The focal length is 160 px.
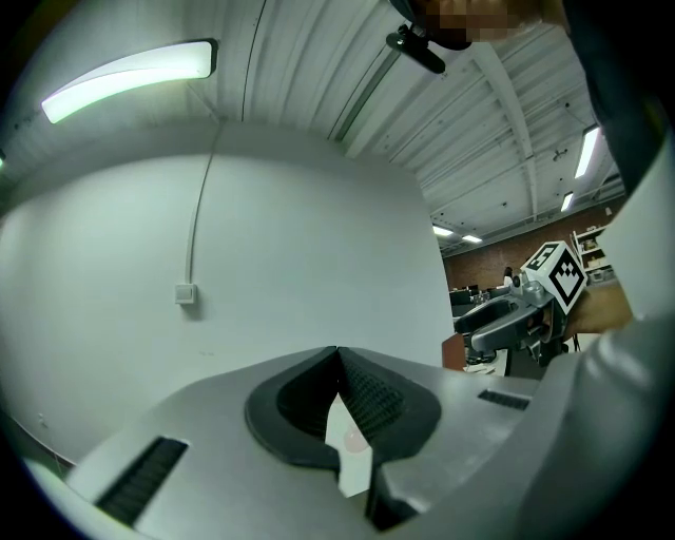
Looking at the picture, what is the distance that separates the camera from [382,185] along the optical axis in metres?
1.275

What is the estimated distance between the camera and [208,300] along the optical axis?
22.76 inches

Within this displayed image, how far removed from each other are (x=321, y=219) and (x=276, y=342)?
703mm

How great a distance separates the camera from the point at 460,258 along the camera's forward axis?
4669 mm

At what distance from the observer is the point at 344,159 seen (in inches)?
45.01

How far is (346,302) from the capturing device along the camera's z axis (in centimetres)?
87.6

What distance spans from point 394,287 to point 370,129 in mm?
1176

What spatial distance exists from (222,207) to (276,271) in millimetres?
445

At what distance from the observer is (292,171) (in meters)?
0.904

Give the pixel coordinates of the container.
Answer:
(357,445)

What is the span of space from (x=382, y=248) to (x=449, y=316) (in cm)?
102.8

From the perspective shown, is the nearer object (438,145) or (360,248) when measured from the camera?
(360,248)

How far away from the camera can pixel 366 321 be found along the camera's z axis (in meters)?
0.908

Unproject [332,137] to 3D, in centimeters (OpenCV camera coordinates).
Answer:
(-4.5, -116.3, 115.6)

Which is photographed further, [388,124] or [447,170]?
[447,170]

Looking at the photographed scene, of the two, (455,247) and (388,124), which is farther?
(455,247)

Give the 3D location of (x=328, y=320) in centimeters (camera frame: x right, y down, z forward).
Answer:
(-4.9, 25.9, 80.7)

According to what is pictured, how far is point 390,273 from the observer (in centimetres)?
107.6
